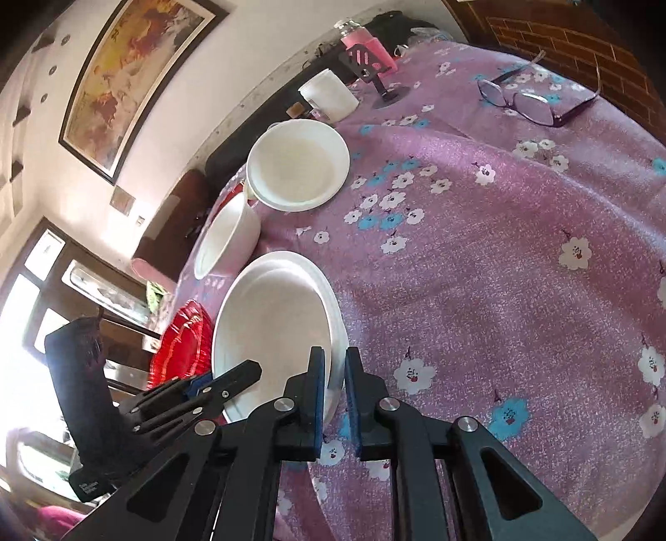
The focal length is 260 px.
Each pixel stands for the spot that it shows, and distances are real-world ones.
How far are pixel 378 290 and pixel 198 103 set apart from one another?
2.05m

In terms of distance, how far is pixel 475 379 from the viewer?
11.8 centimetres

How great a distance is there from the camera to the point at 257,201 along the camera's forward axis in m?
0.49

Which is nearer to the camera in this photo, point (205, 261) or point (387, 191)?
point (387, 191)

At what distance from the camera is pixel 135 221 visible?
2151 mm

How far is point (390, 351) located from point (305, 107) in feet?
1.60

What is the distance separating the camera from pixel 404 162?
252mm

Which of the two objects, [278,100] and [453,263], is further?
[278,100]

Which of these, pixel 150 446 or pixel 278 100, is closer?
pixel 150 446

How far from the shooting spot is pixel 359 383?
0.09 metres

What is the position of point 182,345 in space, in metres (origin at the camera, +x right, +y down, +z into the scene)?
(-0.236, 0.093, 0.356)

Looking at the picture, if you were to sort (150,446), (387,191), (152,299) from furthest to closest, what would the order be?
1. (152,299)
2. (387,191)
3. (150,446)

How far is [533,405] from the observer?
0.289 feet

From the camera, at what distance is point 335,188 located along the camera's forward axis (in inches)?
11.69

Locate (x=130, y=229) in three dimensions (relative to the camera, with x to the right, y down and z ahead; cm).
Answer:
(-226.6, -66.5, 223.2)

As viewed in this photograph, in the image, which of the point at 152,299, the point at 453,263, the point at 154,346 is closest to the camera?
the point at 453,263

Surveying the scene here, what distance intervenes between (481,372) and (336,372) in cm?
8.1

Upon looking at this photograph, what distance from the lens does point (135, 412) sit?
0.14 metres

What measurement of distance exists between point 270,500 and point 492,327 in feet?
0.45

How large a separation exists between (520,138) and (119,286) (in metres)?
3.83

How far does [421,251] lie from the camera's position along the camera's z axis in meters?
0.18

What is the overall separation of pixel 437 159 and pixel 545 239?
0.456ft

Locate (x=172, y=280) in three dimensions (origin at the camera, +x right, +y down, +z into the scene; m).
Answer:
(-0.966, -0.045, 1.379)
